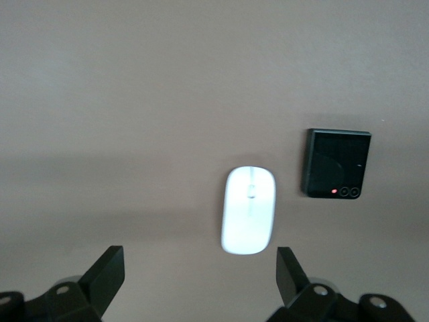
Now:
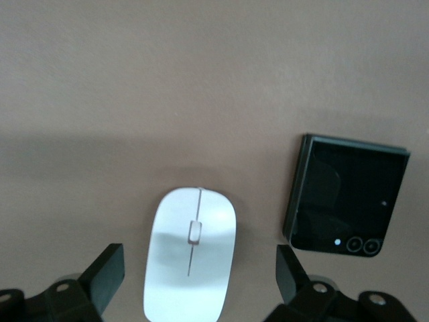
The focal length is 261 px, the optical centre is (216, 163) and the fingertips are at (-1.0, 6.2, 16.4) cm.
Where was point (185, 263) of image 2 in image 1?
[246, 210]
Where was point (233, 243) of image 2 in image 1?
[274, 197]
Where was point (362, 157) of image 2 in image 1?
[343, 139]
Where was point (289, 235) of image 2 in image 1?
[305, 190]
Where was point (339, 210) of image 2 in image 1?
[333, 171]
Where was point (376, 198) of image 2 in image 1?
[354, 163]
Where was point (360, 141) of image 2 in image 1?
[342, 130]
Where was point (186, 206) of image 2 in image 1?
[244, 177]
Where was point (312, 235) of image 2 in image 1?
[318, 188]
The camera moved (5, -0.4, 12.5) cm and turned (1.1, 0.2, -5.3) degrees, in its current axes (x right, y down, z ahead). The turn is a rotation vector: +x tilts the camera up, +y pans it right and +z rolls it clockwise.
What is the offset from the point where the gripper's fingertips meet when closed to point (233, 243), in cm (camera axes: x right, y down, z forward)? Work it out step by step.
Match in image 1: (274, 197)
Lens distortion: small
Without the rotation = (274, 197) rotated by (-1.1, -0.2, 5.3) degrees = (270, 207)
Parallax in x = 270 - 233 = 37 px
Pixels from centre = 270 - 216 = 54 px
Depth = (focal length × move right - pixels from centre × move ahead) / parallax = (261 × 5 - 54 × 12.5) / 37 = (1305 - 675) / 37 = 630 / 37 = 17.0 cm
Right of the camera = (x - centre x) × depth / focal length = (233 - 216) × 17.0 / 261 = 1.1 cm
Down from the camera = (y - centre y) × depth / focal length = (243 - 163) × 17.0 / 261 = 5.2 cm
From the fingertips = (right, down, depth) - fingertips = (1.1, 5.2, 17.0) - (-1.0, 6.2, 16.4) = (2.1, -1.0, 0.6) cm
Is that point where the fingertips would close? maybe
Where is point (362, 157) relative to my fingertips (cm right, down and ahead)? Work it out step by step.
Match in image 1: (343, 139)
Lens distortion: small, but there's too little parallax to triangulate reliably
Depth ≈ 17.4 cm
Right of the camera = (x - centre x) × depth / focal length = (362 - 216) × 17.4 / 261 = 9.7 cm
Down from the camera = (y - centre y) × depth / focal length = (157 - 163) × 17.4 / 261 = -0.4 cm
From the fingertips = (right, down, depth) - fingertips = (9.7, -0.4, 17.4) - (-1.0, 6.2, 16.4) = (10.7, -6.6, 1.0) cm
Is that point where the fingertips would close? no
